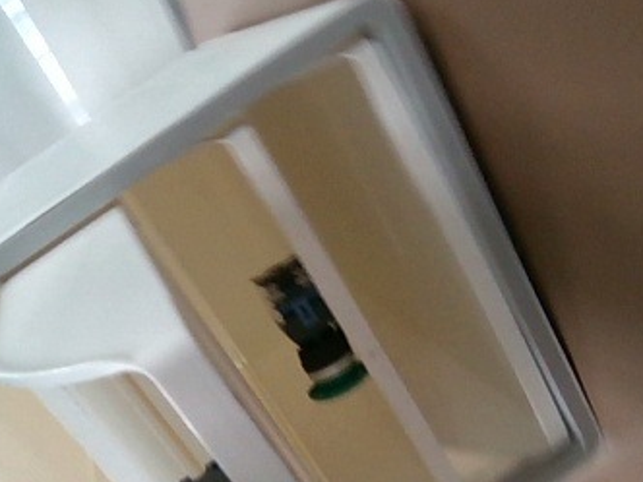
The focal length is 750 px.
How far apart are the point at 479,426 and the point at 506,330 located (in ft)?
0.270

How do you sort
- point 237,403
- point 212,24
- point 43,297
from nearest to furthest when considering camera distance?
point 237,403, point 43,297, point 212,24

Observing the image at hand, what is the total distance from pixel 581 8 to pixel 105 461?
269 mm

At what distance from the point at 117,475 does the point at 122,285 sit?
0.476 ft

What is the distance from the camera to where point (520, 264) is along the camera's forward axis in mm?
386

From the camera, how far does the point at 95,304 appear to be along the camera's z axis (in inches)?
9.29

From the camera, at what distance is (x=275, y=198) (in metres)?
0.339

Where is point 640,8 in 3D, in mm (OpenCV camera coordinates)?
(89, -65, 226)

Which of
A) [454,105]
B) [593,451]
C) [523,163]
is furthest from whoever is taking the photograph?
[593,451]

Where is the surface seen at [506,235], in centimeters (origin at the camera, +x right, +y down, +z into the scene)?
(9.0, -0.2, 37.9)

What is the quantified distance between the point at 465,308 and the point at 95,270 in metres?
0.238

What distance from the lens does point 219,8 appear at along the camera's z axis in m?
0.632

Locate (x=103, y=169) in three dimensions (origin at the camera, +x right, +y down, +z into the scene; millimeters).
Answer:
(-90, -29, 307)

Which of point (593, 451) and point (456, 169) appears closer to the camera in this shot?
point (456, 169)

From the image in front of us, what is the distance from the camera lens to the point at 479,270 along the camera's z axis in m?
0.385

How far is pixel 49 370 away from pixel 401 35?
212 mm

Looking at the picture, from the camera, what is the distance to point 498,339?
0.431m

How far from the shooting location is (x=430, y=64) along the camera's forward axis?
1.142 ft

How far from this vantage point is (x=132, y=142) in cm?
32.5

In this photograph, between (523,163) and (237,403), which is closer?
(237,403)

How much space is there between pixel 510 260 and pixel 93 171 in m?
0.205

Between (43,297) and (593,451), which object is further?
(593,451)

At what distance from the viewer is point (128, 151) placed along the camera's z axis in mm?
310
